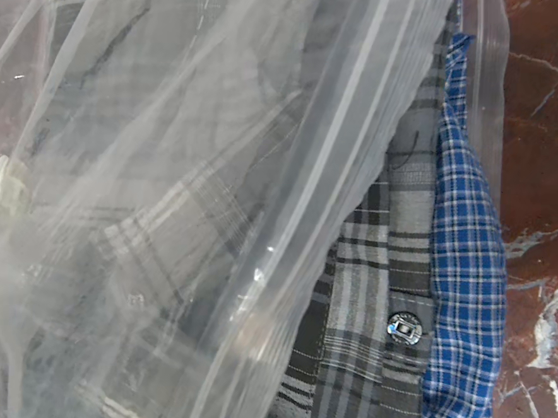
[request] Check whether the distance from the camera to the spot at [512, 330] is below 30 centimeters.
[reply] yep
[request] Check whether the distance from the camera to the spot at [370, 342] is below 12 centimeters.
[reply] nope
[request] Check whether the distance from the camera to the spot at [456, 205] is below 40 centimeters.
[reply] yep
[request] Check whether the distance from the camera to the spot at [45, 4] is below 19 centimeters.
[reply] nope
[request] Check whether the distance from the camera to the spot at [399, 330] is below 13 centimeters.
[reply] nope
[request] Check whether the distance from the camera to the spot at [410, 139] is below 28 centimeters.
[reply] yep
